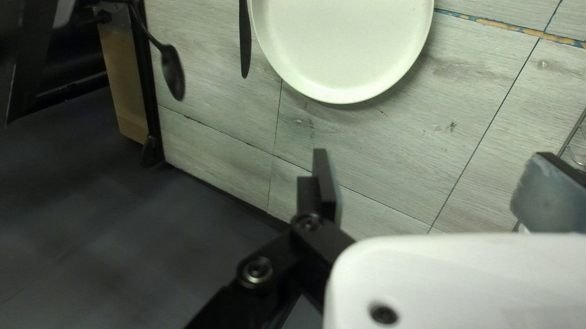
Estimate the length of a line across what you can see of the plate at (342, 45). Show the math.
Physical size ~ 22.9 cm
Opposite edges: (263, 51), (420, 51)
Size in the image = 420 - 263 = 157 px
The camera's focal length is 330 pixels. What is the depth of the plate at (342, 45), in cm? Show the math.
Depth = focal length * physical size / size in the image = 330 * 22.9 / 157 = 48.1 cm
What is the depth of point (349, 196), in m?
0.60
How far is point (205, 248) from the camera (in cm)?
72.8
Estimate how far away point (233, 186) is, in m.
0.76
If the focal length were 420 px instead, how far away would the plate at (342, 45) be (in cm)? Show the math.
Depth = focal length * physical size / size in the image = 420 * 22.9 / 157 = 61.3 cm
